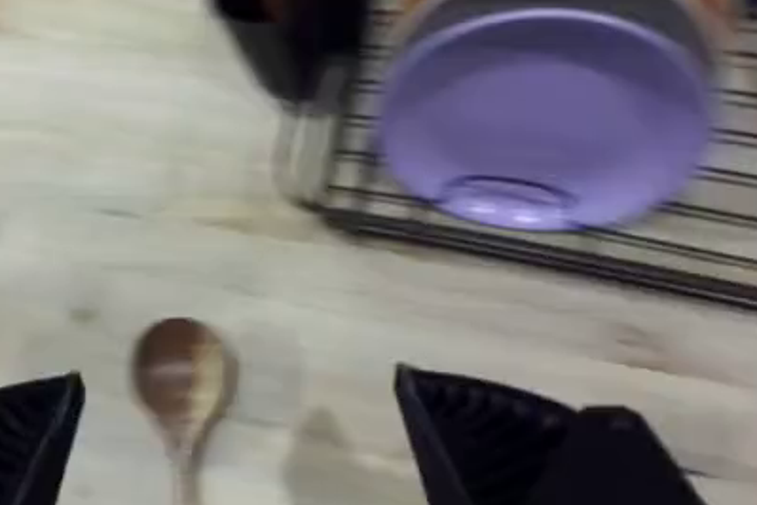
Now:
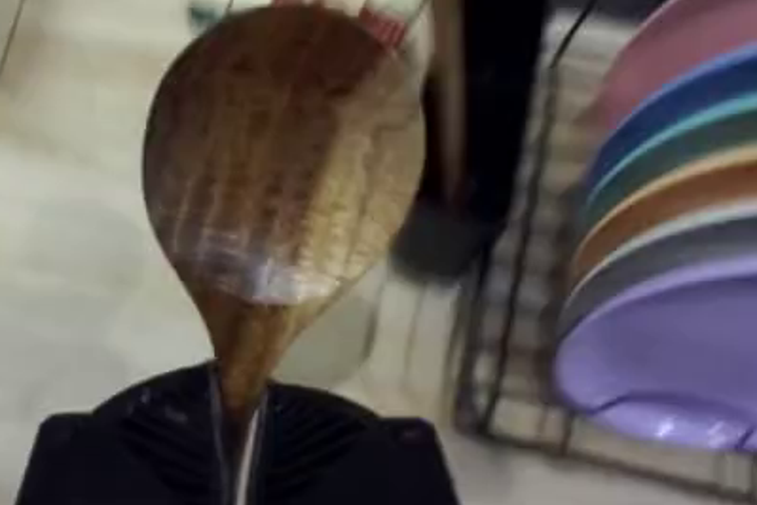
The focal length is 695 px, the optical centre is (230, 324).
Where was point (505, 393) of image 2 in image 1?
[373, 195]
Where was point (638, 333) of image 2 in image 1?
[442, 115]
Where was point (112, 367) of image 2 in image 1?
[54, 197]
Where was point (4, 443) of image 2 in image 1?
out of view
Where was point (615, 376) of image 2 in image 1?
[442, 162]
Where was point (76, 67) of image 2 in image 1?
out of view
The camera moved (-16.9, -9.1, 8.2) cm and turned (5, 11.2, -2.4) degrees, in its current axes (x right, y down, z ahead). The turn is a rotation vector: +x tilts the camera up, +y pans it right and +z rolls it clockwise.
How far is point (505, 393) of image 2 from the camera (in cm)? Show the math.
In image 1: (373, 195)
Lens distortion: small
Without the rotation = (373, 195) rotated by (-5, -11.2, 2.4) degrees = (238, 262)
Disparity in x = 238 - 505 = -267 px
Pixels from centre = 238 - 230 = 8 px
Depth = (focal length · move right - pixels from centre · move ahead) / disparity = (695 · (-16.9) - 8 · 8.2) / (-267) = (-11745.5 - 65.6) / (-267) = -11811.1 / (-267) = 44.2 cm
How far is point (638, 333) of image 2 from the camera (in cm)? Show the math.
In image 1: (442, 115)
Lens distortion: small
Without the rotation = (442, 115) rotated by (-5, -11.2, 2.4) degrees = (304, 192)
Disparity in x = 304 - 638 = -334 px
Pixels from centre = 304 - 230 = 74 px
Depth = (focal length · move right - pixels from centre · move ahead) / disparity = (695 · (-16.9) - 74 · 8.2) / (-334) = (-11745.5 - 606.8) / (-334) = -12352.3 / (-334) = 37.0 cm
